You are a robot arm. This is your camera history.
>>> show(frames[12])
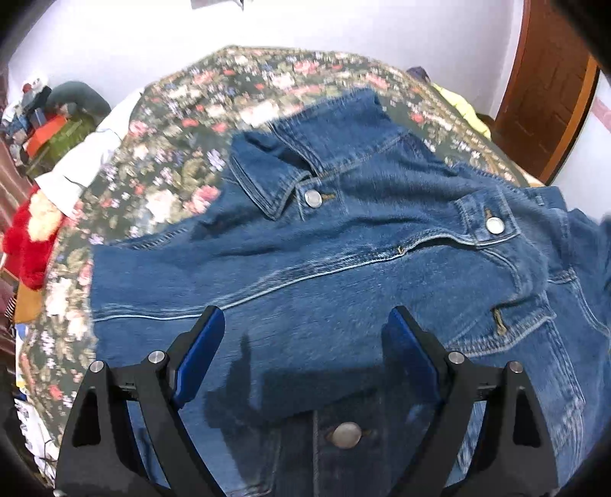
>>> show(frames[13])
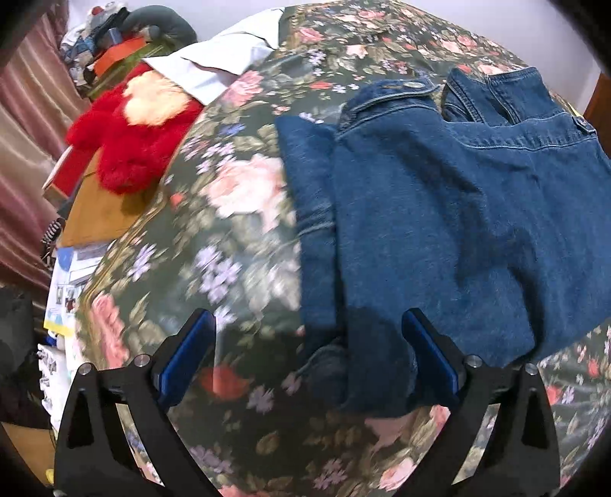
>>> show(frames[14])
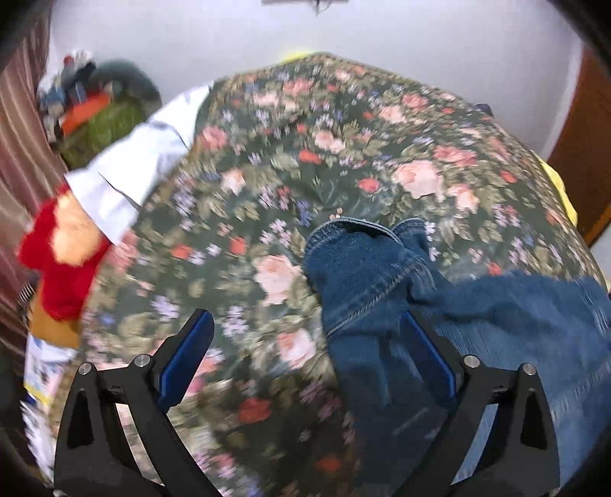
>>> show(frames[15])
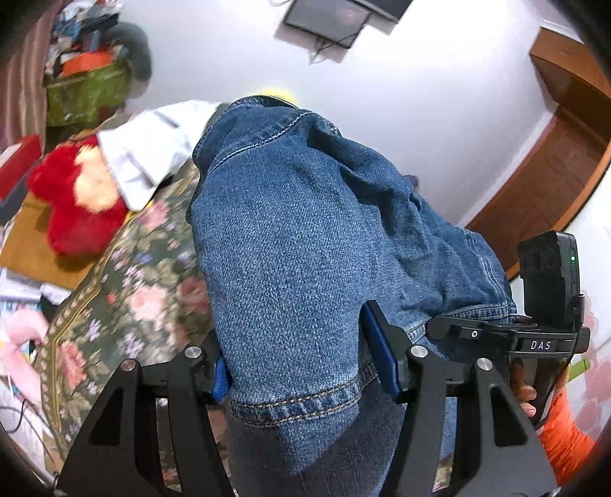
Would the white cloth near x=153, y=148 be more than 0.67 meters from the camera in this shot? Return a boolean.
false
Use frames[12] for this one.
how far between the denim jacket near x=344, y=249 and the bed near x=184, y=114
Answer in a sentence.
That's roughly 0.43 meters.
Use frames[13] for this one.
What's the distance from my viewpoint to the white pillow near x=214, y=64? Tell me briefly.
Somewhere near 0.28 meters.
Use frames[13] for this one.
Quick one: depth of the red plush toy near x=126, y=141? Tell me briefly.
Roughly 0.21 meters.
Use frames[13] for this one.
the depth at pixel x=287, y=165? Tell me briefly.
0.14 meters, roughly.
